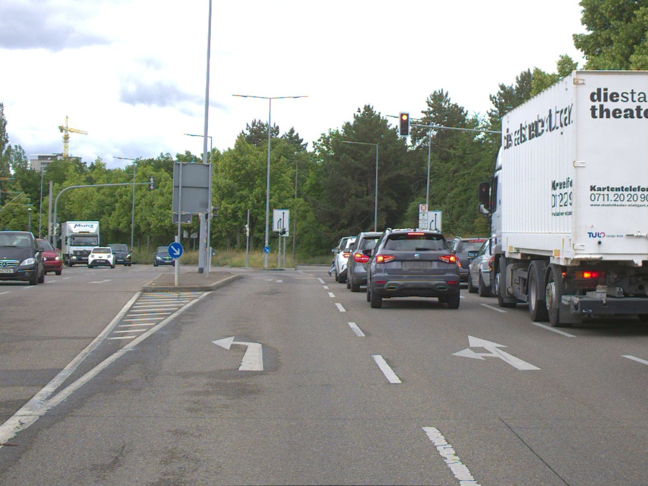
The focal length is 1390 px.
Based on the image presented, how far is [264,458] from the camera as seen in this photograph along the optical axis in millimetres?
9037

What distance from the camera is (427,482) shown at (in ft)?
27.2

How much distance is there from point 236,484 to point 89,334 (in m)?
11.6

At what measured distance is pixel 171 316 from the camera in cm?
2388

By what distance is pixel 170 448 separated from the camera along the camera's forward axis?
30.6 feet

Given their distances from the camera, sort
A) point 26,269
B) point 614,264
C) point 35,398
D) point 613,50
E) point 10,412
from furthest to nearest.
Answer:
point 613,50 → point 26,269 → point 614,264 → point 35,398 → point 10,412

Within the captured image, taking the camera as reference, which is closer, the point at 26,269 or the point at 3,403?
the point at 3,403

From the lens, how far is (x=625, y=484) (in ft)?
26.6

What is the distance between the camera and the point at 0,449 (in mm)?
9288

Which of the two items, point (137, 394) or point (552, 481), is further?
point (137, 394)

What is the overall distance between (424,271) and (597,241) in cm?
703

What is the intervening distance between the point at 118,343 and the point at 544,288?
8261mm

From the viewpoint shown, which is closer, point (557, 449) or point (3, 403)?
point (557, 449)

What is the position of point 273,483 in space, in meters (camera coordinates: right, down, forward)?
(-0.30, 1.42, 8.24)

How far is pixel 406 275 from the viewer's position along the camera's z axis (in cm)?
2593

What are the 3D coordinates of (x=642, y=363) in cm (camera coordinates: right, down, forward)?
(361, 135, 1570)

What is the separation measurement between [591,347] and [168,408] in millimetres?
7933

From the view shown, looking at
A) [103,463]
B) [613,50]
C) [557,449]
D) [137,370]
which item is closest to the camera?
[103,463]

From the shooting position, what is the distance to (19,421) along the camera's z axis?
1053cm

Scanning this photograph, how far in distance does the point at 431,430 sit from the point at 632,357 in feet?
22.1

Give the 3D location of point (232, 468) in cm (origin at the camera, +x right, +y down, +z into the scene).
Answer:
(-57, 140, 869)

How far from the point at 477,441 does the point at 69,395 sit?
4.14 metres

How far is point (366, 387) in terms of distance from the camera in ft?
43.3
